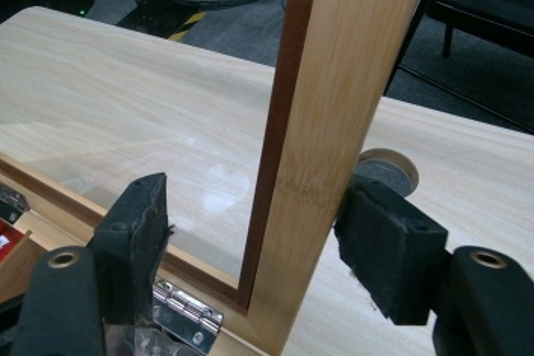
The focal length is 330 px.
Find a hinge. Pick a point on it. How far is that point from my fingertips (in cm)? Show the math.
Where the fingertips would meet: pixel (249, 193), depth ≈ 11.2 cm
Hinge: pixel (186, 317), depth ≈ 15.3 cm
Ahead = object depth - fingertip depth = 15.3 - 11.2 = 4.1 cm
Right of the fingertips ≈ -2.6 cm
Down from the fingertips ≈ 6.0 cm
Distance = sqrt(ahead^2 + right^2 + down^2) = sqrt(4.1^2 + (-2.6)^2 + 6.0^2) = 7.7 cm
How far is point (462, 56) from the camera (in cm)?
121.6
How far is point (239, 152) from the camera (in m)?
0.295
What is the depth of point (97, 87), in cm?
36.9
